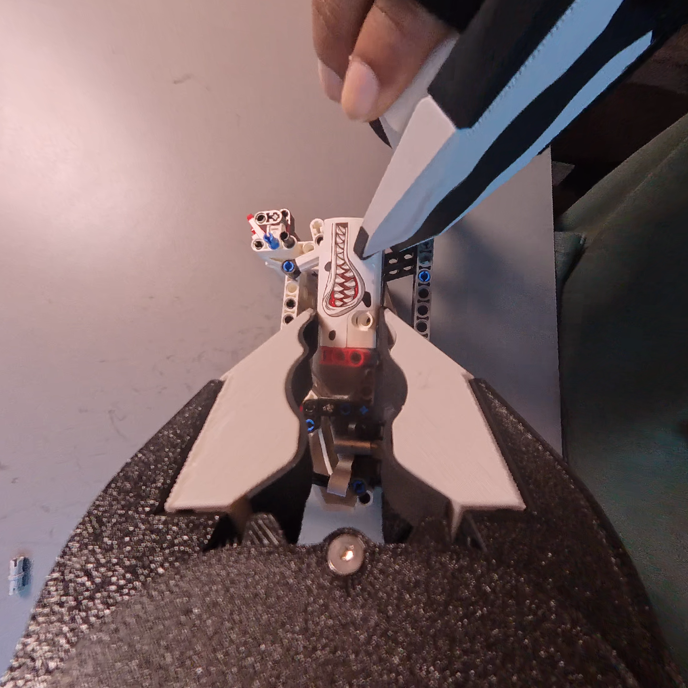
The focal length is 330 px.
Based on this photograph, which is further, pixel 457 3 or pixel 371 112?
pixel 371 112

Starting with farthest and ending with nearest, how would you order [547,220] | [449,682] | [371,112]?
[547,220], [371,112], [449,682]

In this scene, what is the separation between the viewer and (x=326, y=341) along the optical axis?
144 mm

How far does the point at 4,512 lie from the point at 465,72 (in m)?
0.275

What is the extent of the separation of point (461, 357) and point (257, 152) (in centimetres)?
19.3

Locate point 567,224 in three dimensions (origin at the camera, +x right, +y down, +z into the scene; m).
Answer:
(0.183, -0.097, 0.258)

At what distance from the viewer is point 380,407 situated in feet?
0.491

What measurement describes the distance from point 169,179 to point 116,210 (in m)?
0.037

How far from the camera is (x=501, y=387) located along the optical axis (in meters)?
0.221

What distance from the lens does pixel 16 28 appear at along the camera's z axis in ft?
0.682

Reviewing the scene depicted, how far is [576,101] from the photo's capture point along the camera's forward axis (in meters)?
0.104

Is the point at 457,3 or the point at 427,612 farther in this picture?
the point at 457,3

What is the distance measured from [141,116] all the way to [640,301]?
0.323 m

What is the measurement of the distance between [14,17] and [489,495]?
353mm

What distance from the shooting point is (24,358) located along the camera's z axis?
0.187 metres

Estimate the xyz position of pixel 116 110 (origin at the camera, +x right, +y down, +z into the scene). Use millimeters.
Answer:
(-140, -144, 210)

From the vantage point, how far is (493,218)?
23.5cm

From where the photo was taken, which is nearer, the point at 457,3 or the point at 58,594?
the point at 58,594

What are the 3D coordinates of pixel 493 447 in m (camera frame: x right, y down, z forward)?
(0.035, 0.024, 0.074)

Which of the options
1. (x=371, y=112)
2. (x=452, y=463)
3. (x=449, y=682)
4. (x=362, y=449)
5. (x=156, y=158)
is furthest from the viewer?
(x=156, y=158)

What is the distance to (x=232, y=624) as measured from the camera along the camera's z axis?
0.045 meters

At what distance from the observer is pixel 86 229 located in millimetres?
200

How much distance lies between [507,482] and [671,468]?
0.559 feet
